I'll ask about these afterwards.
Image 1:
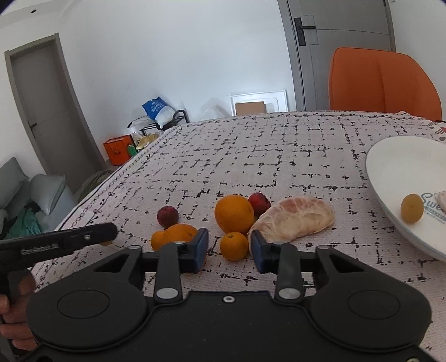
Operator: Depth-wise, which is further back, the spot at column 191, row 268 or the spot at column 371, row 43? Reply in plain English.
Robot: The spot at column 371, row 43 is deeper.
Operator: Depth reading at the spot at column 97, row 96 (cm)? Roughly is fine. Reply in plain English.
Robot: Around 202 centimetres.
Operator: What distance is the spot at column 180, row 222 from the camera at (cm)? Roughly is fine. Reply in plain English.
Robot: The camera is 23 centimetres from the spot at column 180, row 222.
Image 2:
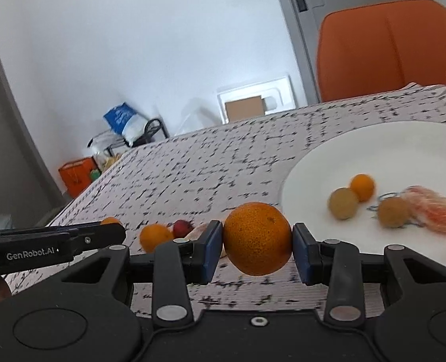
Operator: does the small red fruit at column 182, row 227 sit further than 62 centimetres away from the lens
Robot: nope
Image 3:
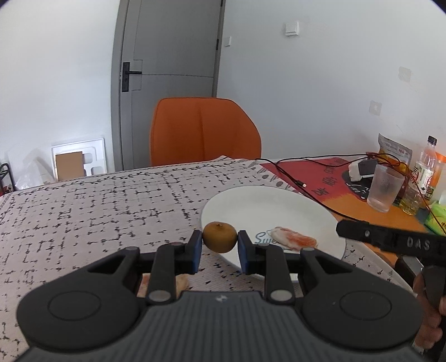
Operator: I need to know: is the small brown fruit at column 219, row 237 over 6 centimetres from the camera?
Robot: yep
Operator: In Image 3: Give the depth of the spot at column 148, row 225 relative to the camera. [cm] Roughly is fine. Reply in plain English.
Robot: It's roughly 29 centimetres from the lens.
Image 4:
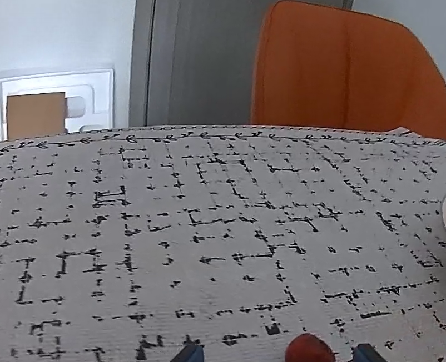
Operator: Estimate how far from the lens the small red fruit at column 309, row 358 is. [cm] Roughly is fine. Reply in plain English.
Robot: I'd say 17 centimetres.
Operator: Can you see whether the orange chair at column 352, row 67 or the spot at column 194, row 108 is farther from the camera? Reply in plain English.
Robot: The spot at column 194, row 108 is more distant.
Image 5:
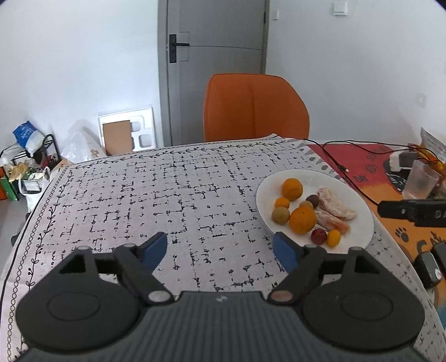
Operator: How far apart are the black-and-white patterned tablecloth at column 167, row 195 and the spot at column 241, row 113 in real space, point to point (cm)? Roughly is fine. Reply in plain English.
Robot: roughly 54 centimetres
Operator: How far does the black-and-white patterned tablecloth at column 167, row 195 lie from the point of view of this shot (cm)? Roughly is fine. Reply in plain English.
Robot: 36 centimetres from the camera.
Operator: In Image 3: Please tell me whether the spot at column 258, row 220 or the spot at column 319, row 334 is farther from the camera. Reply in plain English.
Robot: The spot at column 258, row 220 lies farther out.
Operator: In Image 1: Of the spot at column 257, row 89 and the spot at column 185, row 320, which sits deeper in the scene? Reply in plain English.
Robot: It's the spot at column 257, row 89.
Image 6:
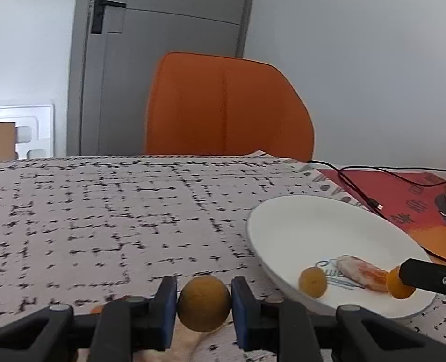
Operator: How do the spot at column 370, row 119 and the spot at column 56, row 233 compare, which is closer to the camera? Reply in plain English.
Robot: Should be the spot at column 56, row 233.
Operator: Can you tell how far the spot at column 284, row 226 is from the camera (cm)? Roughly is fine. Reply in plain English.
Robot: Roughly 37 centimetres.
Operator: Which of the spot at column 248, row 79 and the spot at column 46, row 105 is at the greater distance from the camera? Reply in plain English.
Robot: My answer is the spot at column 46, row 105.
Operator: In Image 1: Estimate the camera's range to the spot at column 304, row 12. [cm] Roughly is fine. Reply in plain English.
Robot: 105 centimetres.
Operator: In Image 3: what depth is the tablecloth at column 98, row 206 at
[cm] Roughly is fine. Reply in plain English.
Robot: Estimated at 32 centimetres.
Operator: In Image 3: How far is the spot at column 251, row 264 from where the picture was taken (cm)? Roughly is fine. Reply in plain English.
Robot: Maybe 10 centimetres.
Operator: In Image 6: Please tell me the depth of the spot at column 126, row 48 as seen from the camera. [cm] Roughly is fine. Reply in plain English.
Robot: That's 154 centimetres.
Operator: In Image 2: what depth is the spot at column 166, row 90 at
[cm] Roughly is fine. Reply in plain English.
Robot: Maybe 193 centimetres.
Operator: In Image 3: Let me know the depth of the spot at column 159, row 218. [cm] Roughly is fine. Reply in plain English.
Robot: Somewhere near 31 centimetres.
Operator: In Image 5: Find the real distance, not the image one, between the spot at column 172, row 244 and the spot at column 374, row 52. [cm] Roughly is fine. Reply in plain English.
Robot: I'd say 106 centimetres.
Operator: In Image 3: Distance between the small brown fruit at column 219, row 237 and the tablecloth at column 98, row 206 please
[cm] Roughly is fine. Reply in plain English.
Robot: Approximately 28 centimetres.
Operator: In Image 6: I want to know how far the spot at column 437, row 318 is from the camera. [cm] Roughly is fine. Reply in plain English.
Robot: It's about 29 centimetres away.
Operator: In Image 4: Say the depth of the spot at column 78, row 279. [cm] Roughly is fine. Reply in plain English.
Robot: The spot at column 78, row 279 sits about 23 centimetres away.
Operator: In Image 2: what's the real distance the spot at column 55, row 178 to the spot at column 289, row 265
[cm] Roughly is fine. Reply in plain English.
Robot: It comes to 292 centimetres.
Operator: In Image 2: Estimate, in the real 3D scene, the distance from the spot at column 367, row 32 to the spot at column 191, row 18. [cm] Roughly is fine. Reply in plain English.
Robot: ~129 centimetres
